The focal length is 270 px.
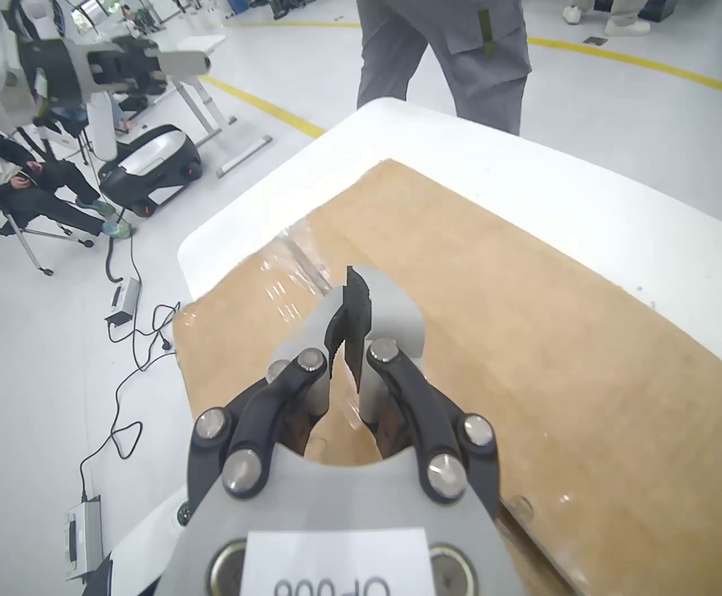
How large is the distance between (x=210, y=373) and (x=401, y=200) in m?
0.187

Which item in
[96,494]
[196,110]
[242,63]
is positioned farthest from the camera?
[242,63]

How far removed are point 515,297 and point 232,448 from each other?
0.147m

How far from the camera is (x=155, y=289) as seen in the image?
4.909 feet

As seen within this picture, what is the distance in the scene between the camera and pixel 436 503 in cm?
5.3

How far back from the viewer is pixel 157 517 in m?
0.572

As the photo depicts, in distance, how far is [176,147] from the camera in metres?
1.721

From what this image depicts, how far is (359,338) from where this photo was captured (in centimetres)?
10.9

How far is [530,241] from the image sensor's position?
0.158m

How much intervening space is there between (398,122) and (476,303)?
530 millimetres

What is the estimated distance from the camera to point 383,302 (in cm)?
10.4

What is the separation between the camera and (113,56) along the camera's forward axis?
8.34 inches

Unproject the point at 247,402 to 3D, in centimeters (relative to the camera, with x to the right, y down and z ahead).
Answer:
(-2.9, 3.2, 7.8)

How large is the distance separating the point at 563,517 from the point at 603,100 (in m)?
1.930

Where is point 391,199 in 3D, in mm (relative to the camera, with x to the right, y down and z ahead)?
(34, -72, 210)

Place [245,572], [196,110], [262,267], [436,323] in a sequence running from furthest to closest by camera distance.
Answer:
[196,110], [262,267], [436,323], [245,572]

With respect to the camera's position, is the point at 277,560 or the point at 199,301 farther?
the point at 199,301

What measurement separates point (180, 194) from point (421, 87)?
1832 millimetres

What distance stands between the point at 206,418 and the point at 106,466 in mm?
1527

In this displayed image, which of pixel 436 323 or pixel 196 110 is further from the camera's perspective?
pixel 196 110

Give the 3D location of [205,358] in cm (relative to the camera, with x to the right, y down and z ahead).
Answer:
(-10.3, 4.8, 19.4)

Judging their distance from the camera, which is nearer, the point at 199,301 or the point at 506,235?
the point at 506,235

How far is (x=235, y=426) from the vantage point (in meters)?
0.072
